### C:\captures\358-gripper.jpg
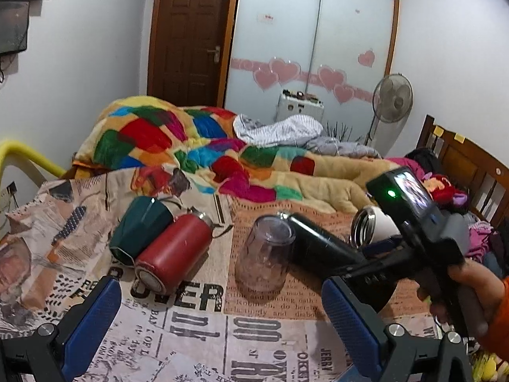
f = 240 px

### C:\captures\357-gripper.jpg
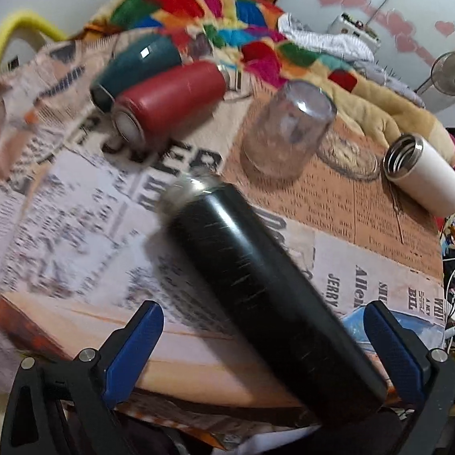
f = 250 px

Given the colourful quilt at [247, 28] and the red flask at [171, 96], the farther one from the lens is the colourful quilt.
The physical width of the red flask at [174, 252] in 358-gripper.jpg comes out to 6.1 centimetres.
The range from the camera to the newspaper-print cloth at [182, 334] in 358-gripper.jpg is 24.8 centimetres.
